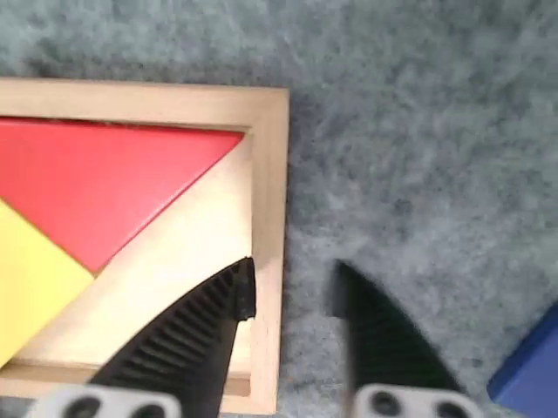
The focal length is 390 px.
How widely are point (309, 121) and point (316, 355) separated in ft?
0.33

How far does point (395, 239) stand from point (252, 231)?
52 millimetres

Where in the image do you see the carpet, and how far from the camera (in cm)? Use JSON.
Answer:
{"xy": [418, 131], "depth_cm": 12.7}

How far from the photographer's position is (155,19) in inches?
4.77

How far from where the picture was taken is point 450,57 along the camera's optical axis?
11.8 centimetres

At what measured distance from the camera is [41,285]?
0.15m

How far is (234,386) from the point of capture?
0.17 m

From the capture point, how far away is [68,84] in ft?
0.40

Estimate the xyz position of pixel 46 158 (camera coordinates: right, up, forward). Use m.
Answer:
(-0.075, 0.015, 0.130)

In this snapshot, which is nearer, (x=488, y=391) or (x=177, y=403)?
(x=177, y=403)

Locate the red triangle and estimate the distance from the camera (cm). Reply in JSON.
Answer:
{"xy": [105, 173], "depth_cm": 13.0}

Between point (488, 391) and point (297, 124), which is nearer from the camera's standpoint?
point (297, 124)

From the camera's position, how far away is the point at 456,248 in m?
0.14

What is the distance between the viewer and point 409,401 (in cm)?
7.3

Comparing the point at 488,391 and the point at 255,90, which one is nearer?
the point at 255,90

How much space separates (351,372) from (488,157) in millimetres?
85

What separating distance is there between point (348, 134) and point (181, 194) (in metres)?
0.06

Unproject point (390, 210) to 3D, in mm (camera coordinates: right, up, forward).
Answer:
(40, -2, 139)

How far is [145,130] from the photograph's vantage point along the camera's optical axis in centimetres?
12.5
